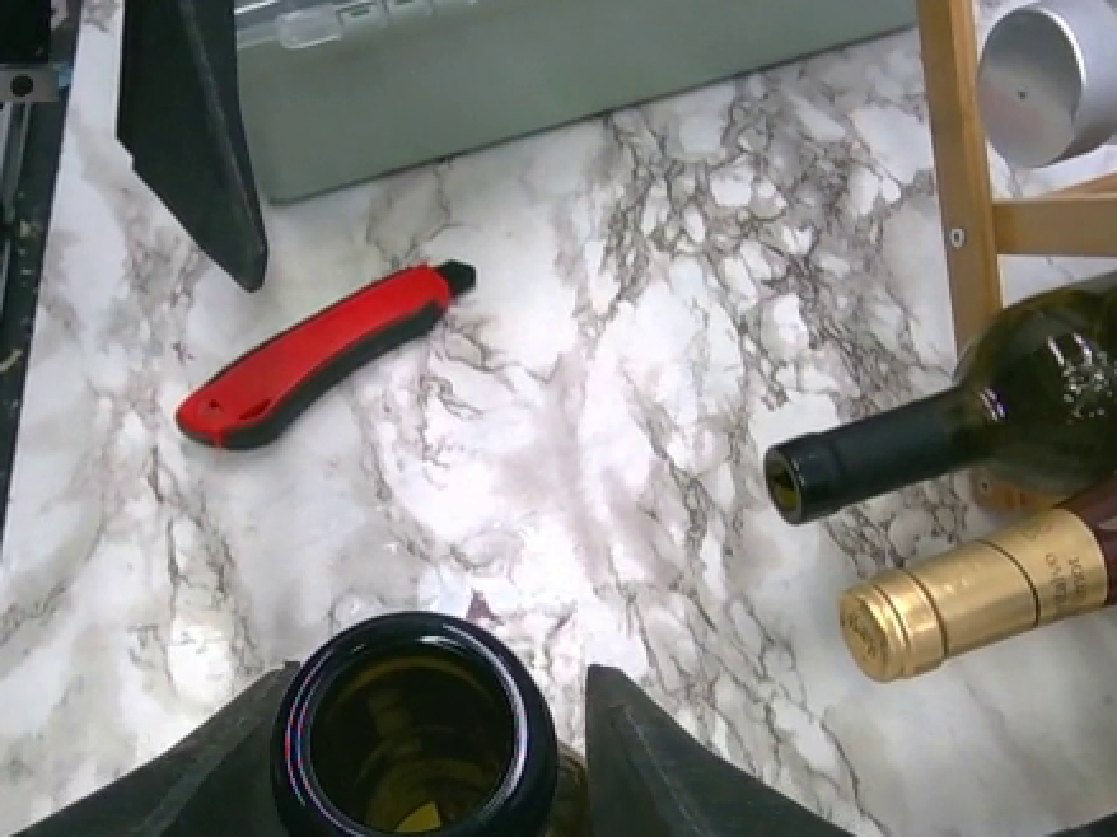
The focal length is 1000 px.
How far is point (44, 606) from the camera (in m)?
0.42
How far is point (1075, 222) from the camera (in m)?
0.34
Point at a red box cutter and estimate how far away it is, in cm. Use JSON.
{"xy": [326, 352], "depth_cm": 45.6}
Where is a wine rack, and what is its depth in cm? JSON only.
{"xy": [947, 171], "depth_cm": 37.7}
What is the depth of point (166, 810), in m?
0.09
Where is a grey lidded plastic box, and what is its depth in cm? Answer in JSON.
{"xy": [502, 34], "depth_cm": 45.8}
